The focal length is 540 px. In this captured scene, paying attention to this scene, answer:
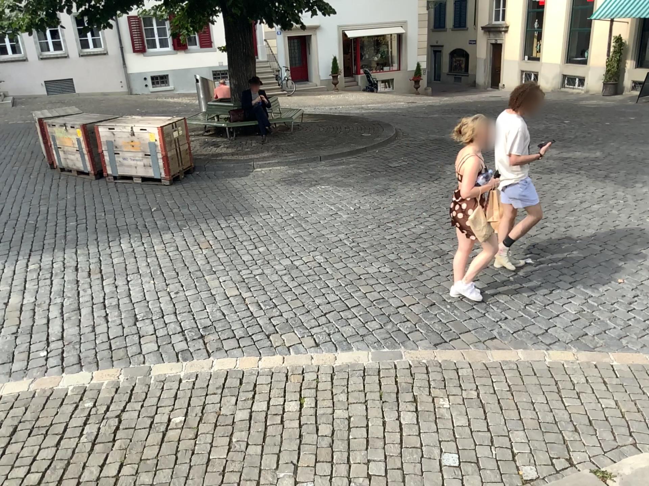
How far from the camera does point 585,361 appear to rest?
407 cm

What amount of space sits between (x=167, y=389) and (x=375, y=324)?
183 centimetres

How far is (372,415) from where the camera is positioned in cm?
358

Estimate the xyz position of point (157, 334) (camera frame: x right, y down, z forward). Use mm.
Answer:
(-1414, 795, 4707)

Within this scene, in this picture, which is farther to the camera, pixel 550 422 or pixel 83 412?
pixel 83 412

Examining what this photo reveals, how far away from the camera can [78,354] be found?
448cm

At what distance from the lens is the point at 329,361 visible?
13.9ft

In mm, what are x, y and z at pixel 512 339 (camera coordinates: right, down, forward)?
(1603, 797, 4469)

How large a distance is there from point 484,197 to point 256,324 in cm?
225

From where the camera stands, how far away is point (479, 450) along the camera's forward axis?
3223mm

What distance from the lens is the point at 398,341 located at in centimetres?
449

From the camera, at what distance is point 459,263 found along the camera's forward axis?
4.91m

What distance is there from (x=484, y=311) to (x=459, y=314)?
239 mm

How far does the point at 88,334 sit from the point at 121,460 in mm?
1726

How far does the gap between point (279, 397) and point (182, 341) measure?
1188 millimetres

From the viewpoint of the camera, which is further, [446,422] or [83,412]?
[83,412]

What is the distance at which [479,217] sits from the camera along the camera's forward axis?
4535 millimetres

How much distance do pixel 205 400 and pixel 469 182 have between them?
8.73 ft

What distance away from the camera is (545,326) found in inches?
181

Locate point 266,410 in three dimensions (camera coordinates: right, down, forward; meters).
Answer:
(-0.36, 1.15, 3.70)
